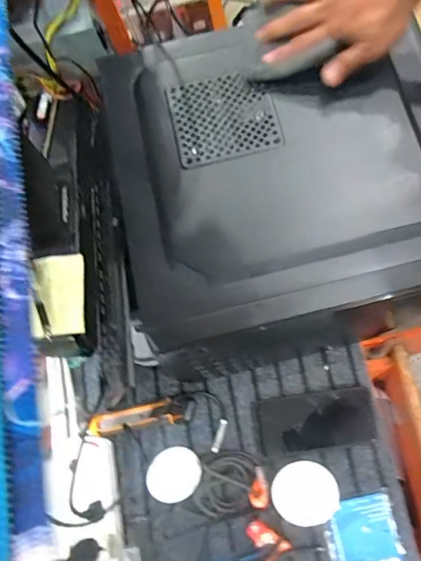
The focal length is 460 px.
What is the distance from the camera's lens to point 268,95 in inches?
22.49

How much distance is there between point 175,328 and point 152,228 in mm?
124

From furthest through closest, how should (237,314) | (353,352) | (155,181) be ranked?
(353,352) > (155,181) > (237,314)

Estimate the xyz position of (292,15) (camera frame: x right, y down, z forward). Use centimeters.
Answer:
(10.4, -31.0, 57.9)

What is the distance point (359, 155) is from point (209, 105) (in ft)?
0.63

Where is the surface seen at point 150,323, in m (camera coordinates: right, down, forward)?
(-0.060, 0.049, 0.495)

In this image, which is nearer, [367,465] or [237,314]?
[237,314]

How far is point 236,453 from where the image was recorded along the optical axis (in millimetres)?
600

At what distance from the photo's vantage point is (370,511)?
531 millimetres

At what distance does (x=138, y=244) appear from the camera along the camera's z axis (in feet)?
1.78

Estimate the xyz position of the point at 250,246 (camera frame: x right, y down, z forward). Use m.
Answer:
(0.047, -0.034, 0.512)

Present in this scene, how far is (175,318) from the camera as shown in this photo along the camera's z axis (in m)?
0.49

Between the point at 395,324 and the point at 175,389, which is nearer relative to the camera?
the point at 395,324

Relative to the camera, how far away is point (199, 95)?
1.956ft

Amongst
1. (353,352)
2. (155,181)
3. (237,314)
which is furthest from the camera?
(353,352)

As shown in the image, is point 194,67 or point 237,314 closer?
point 237,314

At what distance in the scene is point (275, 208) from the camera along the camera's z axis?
1.716 feet

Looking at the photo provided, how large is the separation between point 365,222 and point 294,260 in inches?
3.55

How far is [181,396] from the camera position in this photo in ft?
2.11

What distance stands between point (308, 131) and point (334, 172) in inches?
2.26

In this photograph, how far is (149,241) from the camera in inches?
21.13

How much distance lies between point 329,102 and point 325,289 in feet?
0.76

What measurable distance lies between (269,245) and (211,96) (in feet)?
0.69
